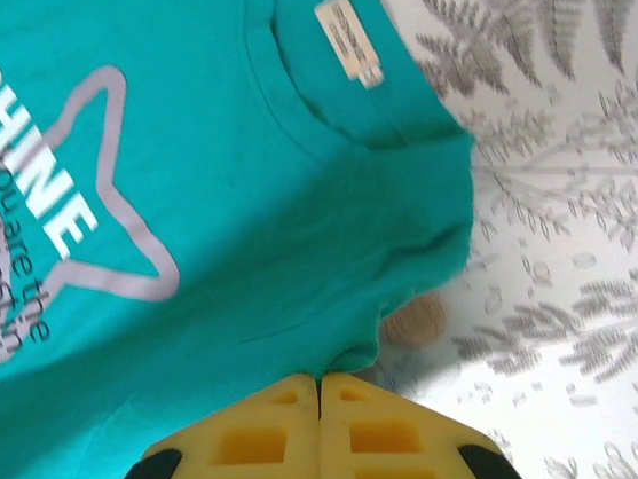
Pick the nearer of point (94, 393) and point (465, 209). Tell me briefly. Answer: It looks like point (465, 209) is nearer.
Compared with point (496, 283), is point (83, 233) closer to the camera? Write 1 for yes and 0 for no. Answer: 0
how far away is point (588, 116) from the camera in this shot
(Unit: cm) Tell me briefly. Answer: The depth is 18.2 cm.
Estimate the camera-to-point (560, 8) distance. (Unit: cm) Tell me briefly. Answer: About 18.5 cm.
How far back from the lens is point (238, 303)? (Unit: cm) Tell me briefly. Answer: Approximately 21.3 cm.
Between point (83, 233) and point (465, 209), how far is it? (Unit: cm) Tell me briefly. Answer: Estimated: 20.3 cm.
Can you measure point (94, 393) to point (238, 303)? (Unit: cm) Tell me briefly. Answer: The distance is about 9.4 cm.
